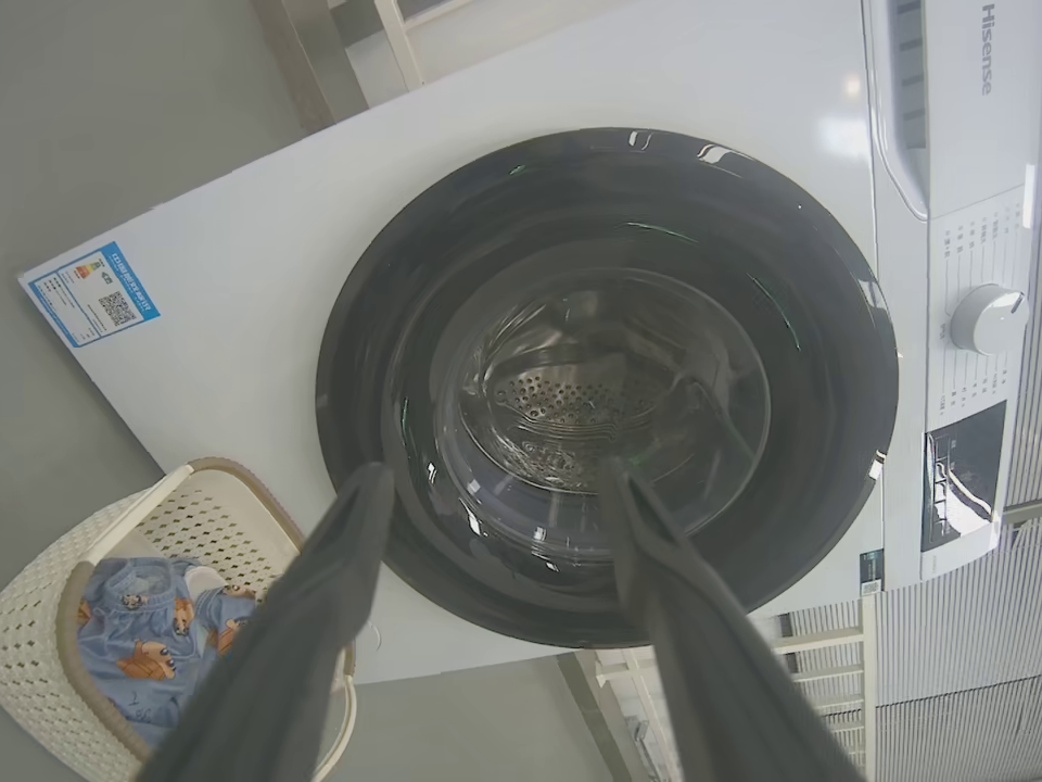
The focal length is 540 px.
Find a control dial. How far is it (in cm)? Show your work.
Pixel: (986, 317)
Endpoints: (955, 309), (1023, 330)
Size in the image = sqrt((1023 - 955)^2 + (330 - 309)^2) = 71 px
Actual size: about 5.6 cm
Distance from the camera = focal length * actual size / size in the image = 540 * 5.6 / 71 = 42.6 cm
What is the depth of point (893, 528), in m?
0.530
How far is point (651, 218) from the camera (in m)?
0.379
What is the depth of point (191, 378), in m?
0.486
